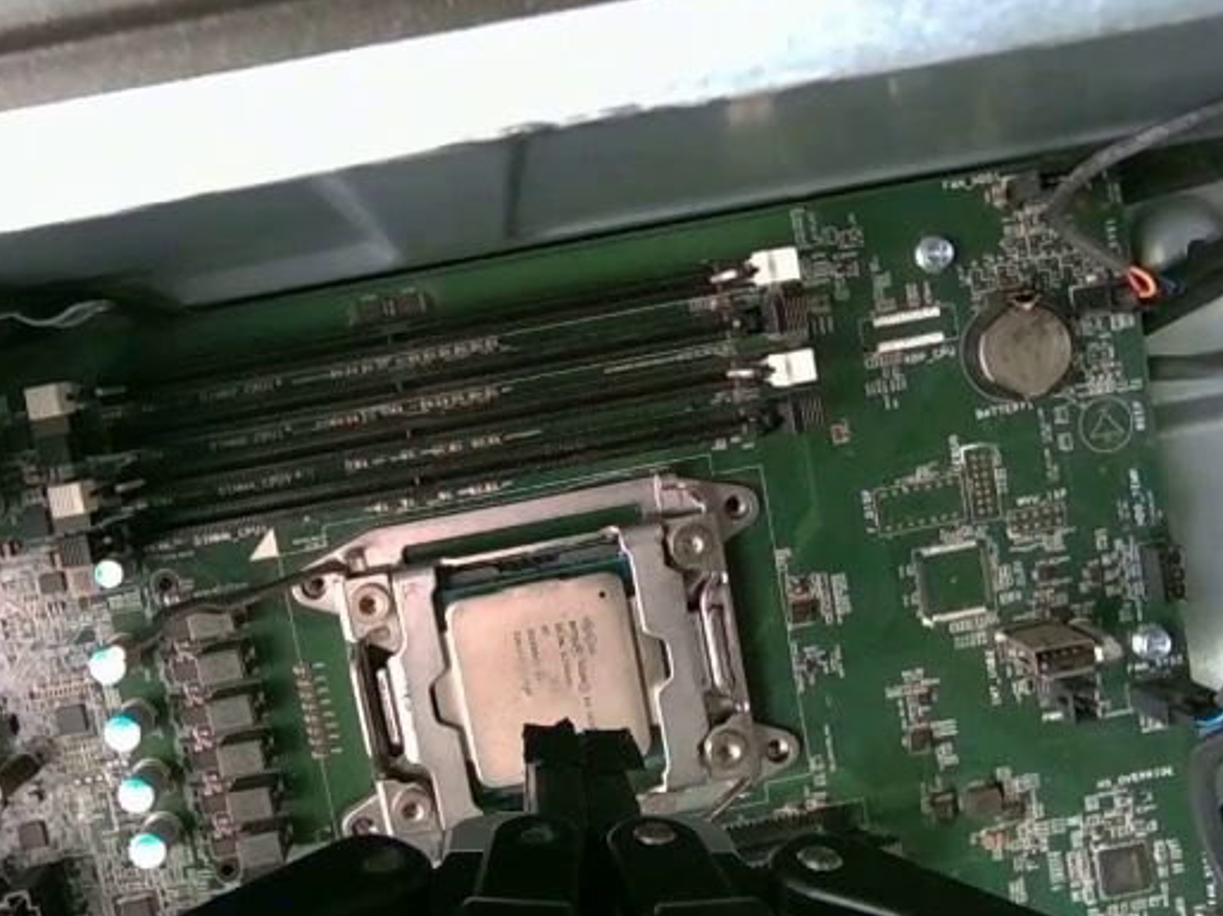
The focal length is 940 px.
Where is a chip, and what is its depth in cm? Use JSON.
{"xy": [1126, 869], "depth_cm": 21.3}
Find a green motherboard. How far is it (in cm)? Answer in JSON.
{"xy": [893, 374], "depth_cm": 20.6}
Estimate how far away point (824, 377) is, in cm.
20.6
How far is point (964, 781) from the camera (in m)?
0.211
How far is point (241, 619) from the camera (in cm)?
20.5
